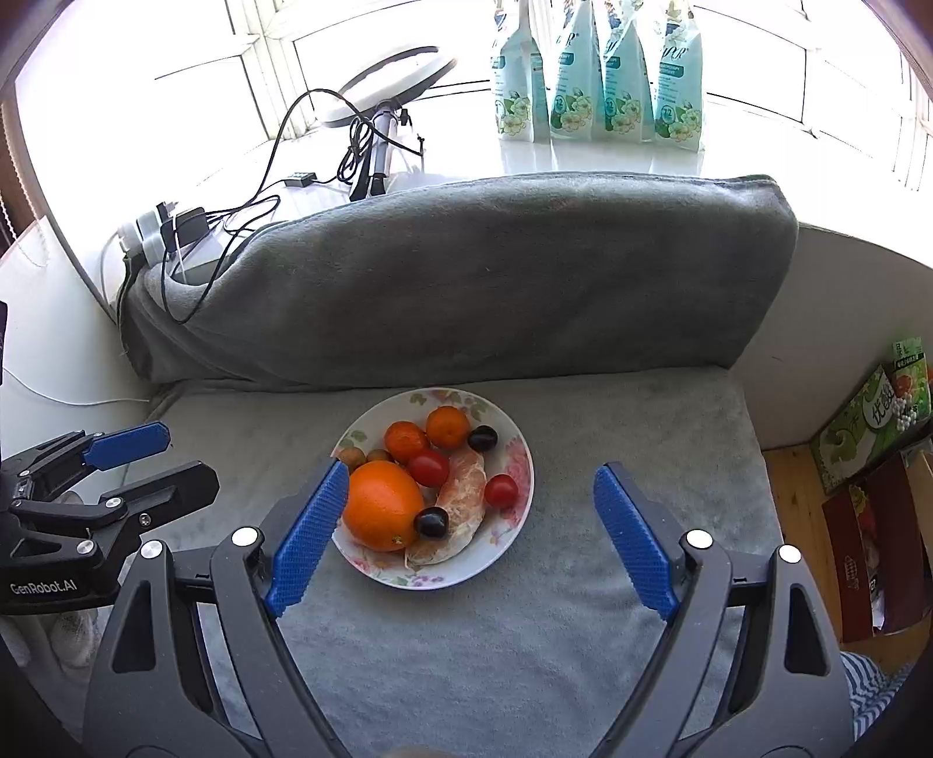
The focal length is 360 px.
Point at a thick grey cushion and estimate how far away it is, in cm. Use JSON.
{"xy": [523, 659], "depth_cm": 19.5}
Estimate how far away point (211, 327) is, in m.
0.305
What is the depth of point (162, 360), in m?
0.389
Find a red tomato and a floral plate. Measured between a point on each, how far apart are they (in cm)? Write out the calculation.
Red tomato: pixel (429, 467), depth ≈ 27.4 cm
Floral plate: pixel (510, 456), depth ≈ 28.7 cm
Offset across the image ≈ 6.5 cm
Depth offset = 28.7 - 27.4 = 1.3 cm
Total distance = √(offset across the image² + depth offset²) = √(6.5² + 1.3²) = 6.6 cm
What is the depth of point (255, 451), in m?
0.357
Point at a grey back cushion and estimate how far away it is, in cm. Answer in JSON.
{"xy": [539, 274], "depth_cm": 26.4}
